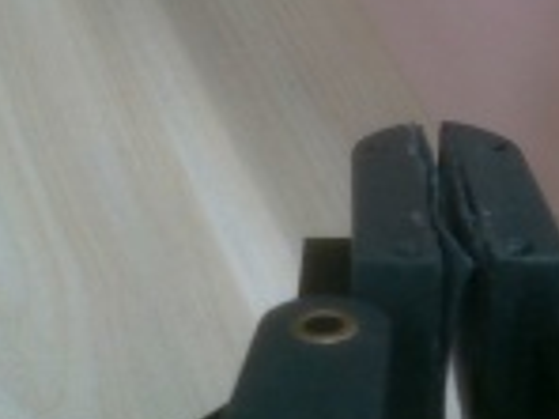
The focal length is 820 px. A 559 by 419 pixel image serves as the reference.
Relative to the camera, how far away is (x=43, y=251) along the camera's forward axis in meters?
0.198

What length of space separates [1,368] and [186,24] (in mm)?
96

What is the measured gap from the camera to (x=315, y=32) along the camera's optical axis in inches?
8.50

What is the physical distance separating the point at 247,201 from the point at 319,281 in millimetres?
115

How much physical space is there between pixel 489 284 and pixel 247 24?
154 mm

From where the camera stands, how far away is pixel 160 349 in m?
0.188

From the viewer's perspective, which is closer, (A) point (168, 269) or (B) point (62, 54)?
(A) point (168, 269)

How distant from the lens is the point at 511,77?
0.153 m

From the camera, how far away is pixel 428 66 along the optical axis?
0.622ft

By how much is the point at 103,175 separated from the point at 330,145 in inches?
2.19

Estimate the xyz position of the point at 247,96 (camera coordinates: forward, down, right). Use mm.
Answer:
(210, -29, -8)

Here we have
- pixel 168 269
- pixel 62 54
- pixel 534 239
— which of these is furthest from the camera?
pixel 62 54

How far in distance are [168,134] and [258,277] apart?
0.044 meters

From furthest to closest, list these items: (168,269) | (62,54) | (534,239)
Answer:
(62,54) > (168,269) > (534,239)

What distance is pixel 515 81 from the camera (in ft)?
0.500

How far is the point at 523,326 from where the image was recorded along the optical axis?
7.7cm

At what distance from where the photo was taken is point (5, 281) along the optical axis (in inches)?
7.70

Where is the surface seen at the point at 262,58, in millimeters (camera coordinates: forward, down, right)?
(214, -40, -4)

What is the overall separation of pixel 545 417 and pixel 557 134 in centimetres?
9.4

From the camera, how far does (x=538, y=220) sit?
0.082m

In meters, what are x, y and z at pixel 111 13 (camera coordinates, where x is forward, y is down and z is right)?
(0.221, -0.053, -0.044)

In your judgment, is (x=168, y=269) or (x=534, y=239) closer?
(x=534, y=239)
